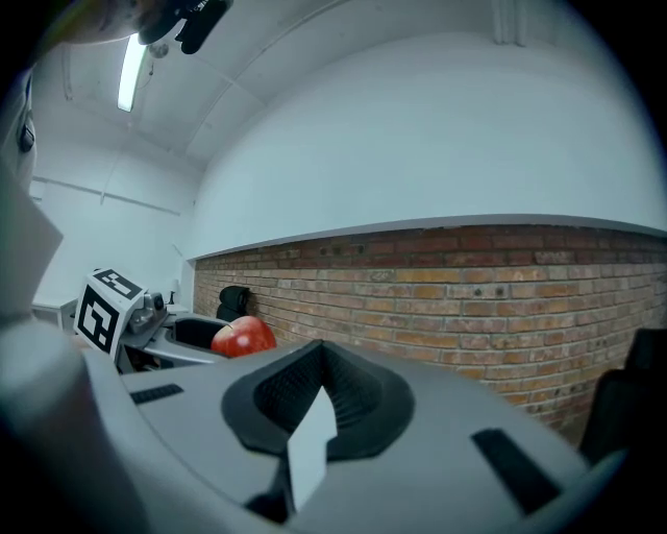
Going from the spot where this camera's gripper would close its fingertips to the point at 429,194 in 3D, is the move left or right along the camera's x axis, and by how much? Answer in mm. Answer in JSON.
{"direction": "right", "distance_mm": 310}

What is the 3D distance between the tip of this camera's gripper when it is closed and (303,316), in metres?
0.705

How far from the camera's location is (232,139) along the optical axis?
4.613 feet

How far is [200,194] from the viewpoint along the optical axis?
5.588 feet

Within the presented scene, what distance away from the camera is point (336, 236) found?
28.47 inches

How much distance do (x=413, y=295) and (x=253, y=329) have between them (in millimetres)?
538

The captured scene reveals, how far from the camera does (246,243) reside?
33.84 inches

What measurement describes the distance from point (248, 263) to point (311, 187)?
739 millimetres

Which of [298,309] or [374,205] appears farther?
[298,309]

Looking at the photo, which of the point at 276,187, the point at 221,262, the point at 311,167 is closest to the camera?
the point at 311,167

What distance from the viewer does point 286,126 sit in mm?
841

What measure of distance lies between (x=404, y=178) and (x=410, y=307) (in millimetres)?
450

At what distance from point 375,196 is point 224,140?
2.393m

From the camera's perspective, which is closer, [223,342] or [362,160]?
[223,342]

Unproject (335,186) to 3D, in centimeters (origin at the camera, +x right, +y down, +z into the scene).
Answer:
(1.5, -31.9, 59.0)

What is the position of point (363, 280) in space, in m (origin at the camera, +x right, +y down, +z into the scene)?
(0.131, 0.057, 0.640)

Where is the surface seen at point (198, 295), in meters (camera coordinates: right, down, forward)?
(-1.682, 0.375, 1.635)

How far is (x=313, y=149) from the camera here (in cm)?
67.8

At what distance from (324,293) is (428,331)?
18.10 inches

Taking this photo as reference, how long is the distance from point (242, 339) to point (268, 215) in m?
0.756

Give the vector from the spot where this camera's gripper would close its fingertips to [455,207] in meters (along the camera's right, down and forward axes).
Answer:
(0.371, -0.226, 0.268)

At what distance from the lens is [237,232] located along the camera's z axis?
0.939 metres

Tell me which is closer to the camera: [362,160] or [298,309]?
[362,160]

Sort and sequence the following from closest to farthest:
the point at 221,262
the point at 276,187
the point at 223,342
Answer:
the point at 223,342 < the point at 276,187 < the point at 221,262

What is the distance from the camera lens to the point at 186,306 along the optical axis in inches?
66.14

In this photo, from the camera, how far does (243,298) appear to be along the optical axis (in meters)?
0.924

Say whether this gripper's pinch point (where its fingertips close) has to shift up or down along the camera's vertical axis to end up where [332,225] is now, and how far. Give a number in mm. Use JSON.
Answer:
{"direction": "up", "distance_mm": 203}
